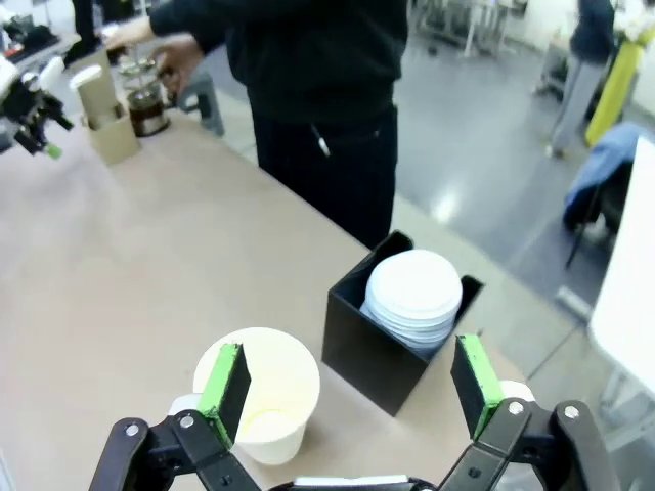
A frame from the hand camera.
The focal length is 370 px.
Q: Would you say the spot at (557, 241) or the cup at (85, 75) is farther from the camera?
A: The spot at (557, 241).
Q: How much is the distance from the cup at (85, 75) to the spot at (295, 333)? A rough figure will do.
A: Around 68 cm.
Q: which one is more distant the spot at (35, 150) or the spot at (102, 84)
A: The spot at (102, 84).
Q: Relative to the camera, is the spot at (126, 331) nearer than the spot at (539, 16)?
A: Yes.
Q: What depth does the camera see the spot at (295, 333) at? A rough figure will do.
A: Around 45 cm.
